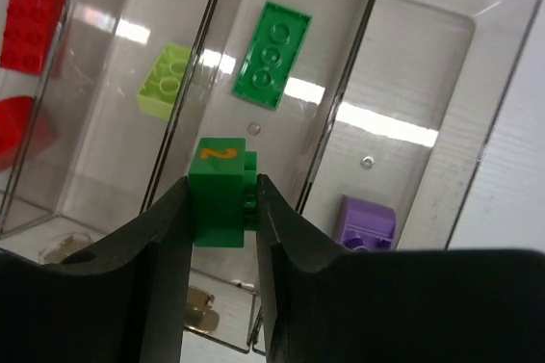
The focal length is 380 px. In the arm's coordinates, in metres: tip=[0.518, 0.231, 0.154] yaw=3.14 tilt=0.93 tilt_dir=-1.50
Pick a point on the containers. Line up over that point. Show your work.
Containers: at (410, 75)
Where the gripper would land: (225, 184)
Offset right in the image ≈ 0.108 m
Offset up in the image ≈ 0.062 m
Image right, in the arm's axes = (cos(yaw), sin(yaw)) = (cos(3.14), sin(3.14)) = (-1.000, 0.002)
Image up, in the arm's axes = (-sin(yaw), cos(yaw)) = (-0.002, -1.000)
Move = offset right × image right + offset up × image up = 0.108 × (-1.000, 0.002) + 0.062 × (-0.002, -1.000) = (-0.108, -0.062) m
Goal = tip + move = (0.518, 0.231) + (-0.108, -0.062) = (0.410, 0.169) m
Length of the move = √((-0.108)² + (-0.062)²) = 0.125 m
Lined up to begin with (within 0.02 m)? 0.125 ≥ 0.02, so no
